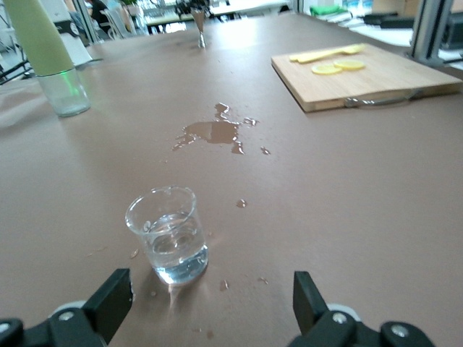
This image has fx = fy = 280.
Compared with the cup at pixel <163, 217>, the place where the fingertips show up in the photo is lower.
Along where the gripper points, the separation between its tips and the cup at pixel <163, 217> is 8.4 cm.
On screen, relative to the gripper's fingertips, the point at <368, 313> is lower.
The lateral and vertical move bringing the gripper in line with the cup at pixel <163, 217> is 5.0 cm left and 1.3 cm up.
